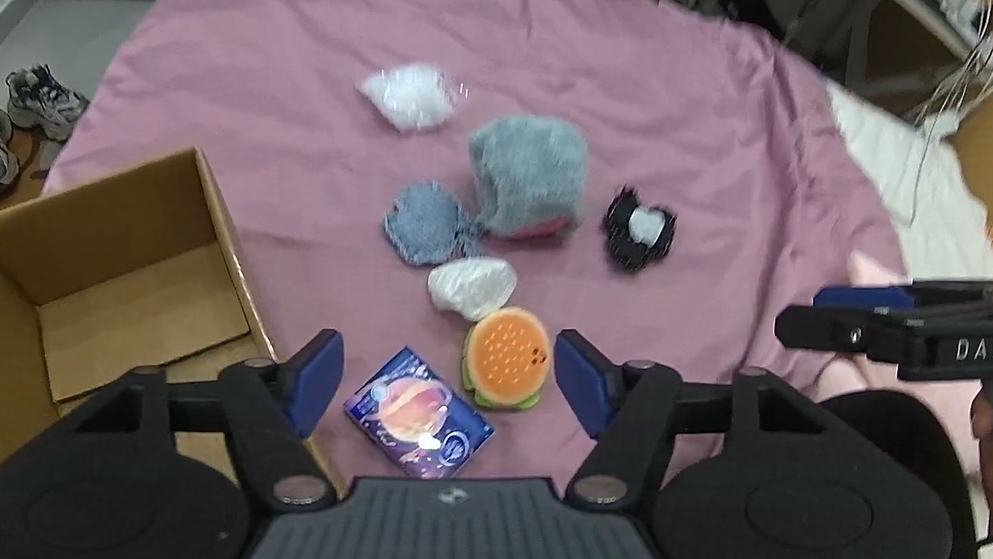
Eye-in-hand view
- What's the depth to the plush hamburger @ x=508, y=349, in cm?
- 29.2 cm
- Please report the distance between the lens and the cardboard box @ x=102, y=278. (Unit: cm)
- 28.1 cm
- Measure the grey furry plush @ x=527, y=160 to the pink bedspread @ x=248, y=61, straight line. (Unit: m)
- 0.273 m
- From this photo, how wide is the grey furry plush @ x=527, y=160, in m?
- 0.076 m
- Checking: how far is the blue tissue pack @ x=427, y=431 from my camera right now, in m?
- 0.270 m
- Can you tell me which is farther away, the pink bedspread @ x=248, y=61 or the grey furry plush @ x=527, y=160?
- the pink bedspread
